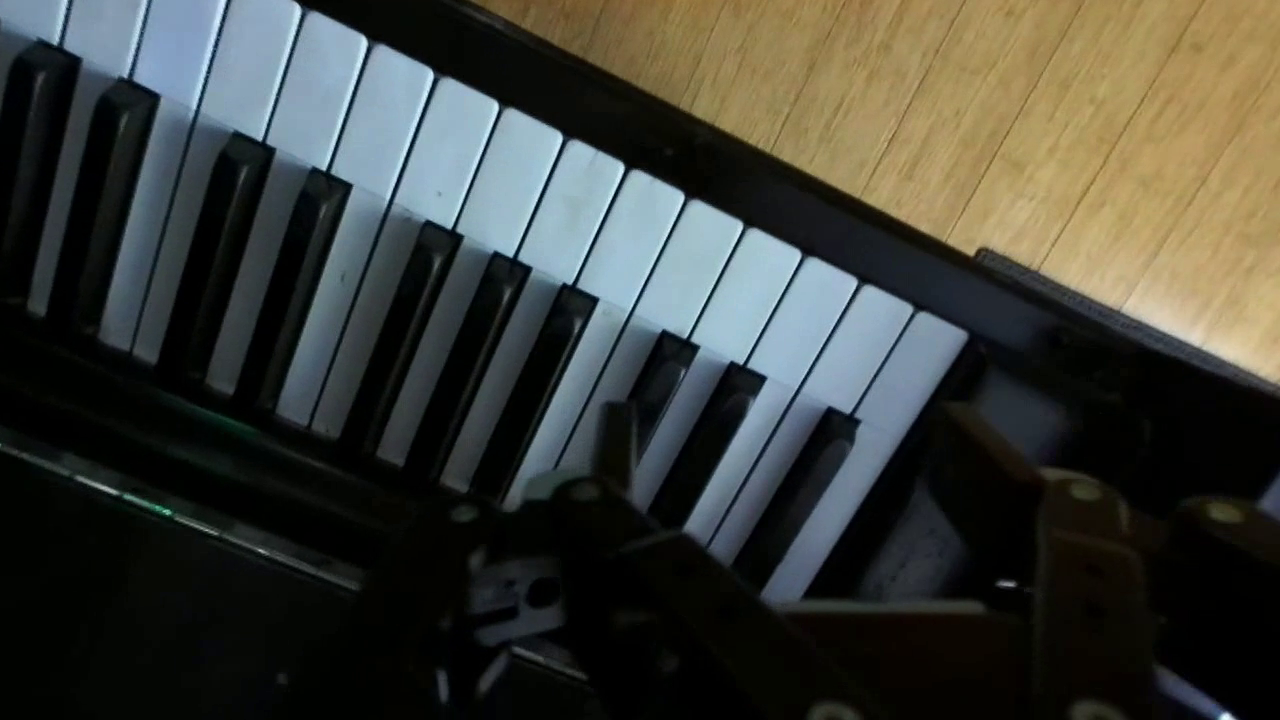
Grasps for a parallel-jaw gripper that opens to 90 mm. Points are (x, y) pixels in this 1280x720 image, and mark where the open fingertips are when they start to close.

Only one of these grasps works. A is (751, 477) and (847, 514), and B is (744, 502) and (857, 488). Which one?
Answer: A

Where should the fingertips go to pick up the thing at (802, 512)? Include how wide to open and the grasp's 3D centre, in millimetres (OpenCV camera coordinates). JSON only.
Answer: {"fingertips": [[759, 470], [847, 501]], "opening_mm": 38, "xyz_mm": [64, 49, 293]}

